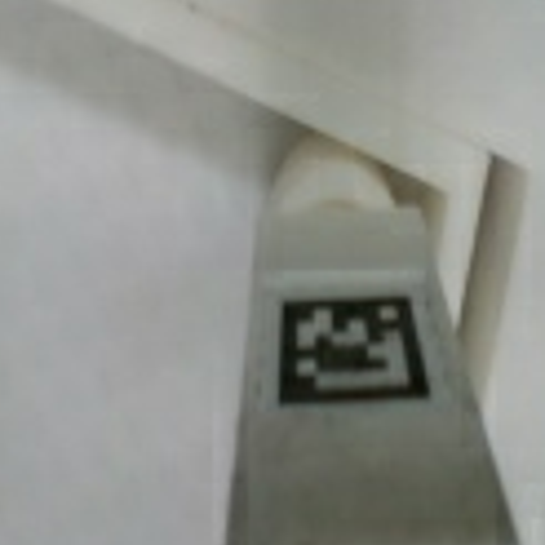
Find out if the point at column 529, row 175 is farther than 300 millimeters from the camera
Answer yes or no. no
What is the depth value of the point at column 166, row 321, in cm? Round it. 17
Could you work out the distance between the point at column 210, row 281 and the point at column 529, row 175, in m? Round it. 0.08
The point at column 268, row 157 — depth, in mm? 166
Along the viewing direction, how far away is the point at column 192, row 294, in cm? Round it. 17
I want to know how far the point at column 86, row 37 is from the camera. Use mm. 166
